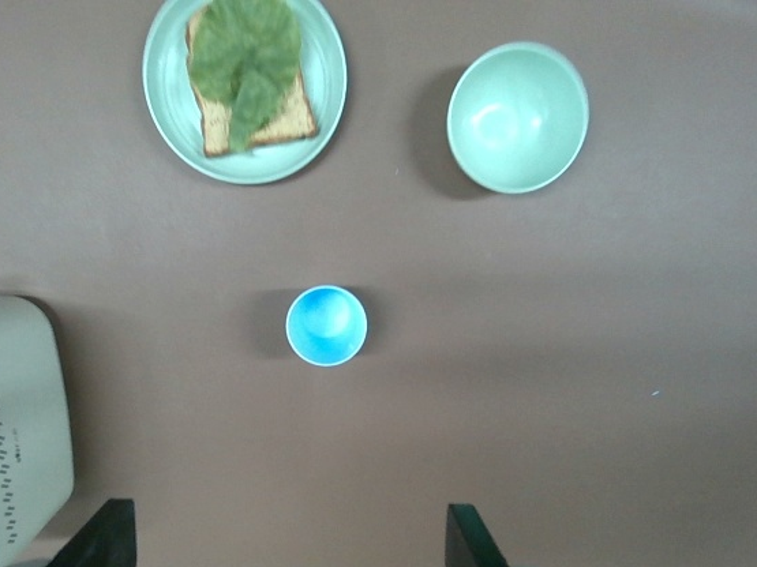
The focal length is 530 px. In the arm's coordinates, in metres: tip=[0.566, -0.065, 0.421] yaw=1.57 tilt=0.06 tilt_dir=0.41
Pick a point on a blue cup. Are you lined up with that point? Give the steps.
Blue cup: pixel (325, 326)
Where the gripper would land: (305, 337)
Error right in the picture ~ 0.022 m
Error up in the picture ~ 0.008 m
Picture right, in the arm's axes = (cos(yaw), sin(yaw)) = (cos(1.57), sin(1.57)) = (0.001, 1.000)
Picture up, in the arm's axes = (-sin(yaw), cos(yaw)) = (-1.000, 0.001)
Move = error right * picture right + error up * picture up = 0.022 * (0.001, 1.000) + 0.008 * (-1.000, 0.001) = (-0.008, 0.022) m
Goal = tip + move = (0.566, -0.065) + (-0.008, 0.022) = (0.558, -0.043) m
Distance to move = sqrt((-0.008)**2 + 0.022**2) = 0.023 m
Lined up (within 0.02 m)? 0.023 >= 0.02, so no
